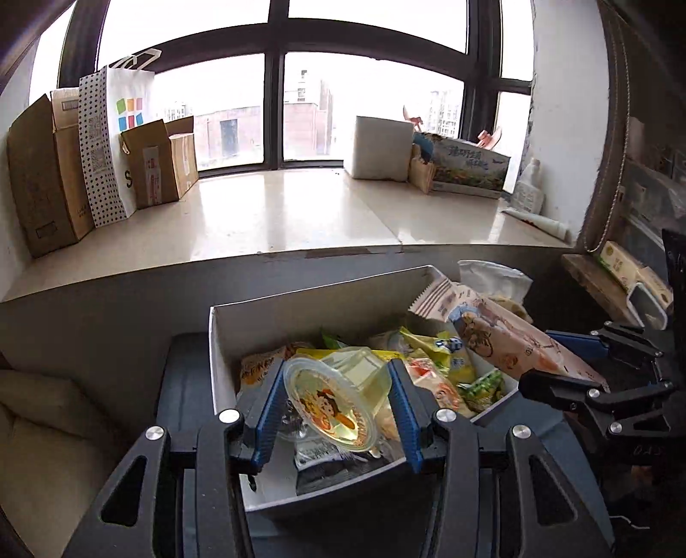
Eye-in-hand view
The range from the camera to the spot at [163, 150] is 43.3 cm.
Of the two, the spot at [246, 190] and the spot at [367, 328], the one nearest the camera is the spot at [367, 328].
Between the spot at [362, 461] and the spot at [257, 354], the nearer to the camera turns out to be the spot at [362, 461].
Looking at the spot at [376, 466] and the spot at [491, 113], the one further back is the spot at [491, 113].
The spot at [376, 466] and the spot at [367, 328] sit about 18.9 cm from each other.
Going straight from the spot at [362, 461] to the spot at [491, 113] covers 109.1 cm.
